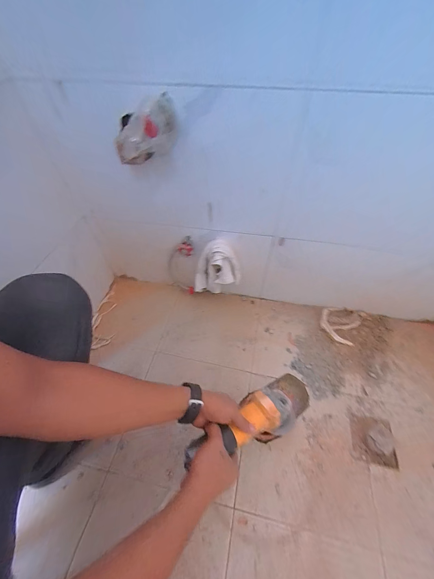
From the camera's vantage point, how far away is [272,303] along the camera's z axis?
2.725ft

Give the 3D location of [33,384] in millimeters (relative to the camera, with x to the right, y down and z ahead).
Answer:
(-219, 113, 273)

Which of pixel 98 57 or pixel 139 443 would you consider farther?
pixel 139 443

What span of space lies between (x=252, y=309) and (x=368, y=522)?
1.877ft

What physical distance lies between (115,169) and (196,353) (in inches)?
22.46

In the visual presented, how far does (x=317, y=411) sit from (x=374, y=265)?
1.458 ft

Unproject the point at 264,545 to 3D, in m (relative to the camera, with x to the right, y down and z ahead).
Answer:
(0.097, 0.522, 0.468)

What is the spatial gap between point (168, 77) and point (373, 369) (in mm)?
865

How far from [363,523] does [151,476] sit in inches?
18.64

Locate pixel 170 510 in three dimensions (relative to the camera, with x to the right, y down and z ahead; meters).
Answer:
(-0.063, 0.300, 0.311)

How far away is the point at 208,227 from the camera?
25.21 inches

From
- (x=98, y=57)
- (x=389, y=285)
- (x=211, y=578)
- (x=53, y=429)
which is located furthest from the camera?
(x=389, y=285)

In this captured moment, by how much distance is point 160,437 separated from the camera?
57.4 centimetres

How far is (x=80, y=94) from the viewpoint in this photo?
53.6 cm

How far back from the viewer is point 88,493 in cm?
52.4

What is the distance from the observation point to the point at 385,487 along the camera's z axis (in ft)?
1.741

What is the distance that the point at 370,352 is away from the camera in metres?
0.716

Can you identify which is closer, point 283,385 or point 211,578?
point 211,578

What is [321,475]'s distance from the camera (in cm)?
53.5

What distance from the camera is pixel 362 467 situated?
543 mm

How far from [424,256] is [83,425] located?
834 mm

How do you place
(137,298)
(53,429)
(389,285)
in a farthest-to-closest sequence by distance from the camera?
(137,298) > (389,285) > (53,429)
